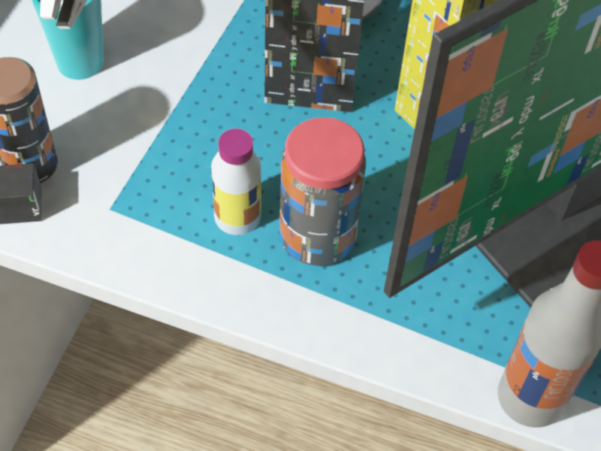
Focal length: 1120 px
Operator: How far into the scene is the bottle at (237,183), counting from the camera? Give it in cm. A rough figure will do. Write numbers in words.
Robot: ninety-eight centimetres
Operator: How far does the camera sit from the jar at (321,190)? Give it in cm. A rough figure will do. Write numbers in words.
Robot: ninety-three centimetres
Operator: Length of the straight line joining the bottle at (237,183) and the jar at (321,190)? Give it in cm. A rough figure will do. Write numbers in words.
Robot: nine centimetres
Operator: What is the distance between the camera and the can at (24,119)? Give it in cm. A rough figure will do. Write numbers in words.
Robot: ninety-nine centimetres
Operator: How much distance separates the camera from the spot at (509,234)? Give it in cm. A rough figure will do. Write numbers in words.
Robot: one hundred five centimetres
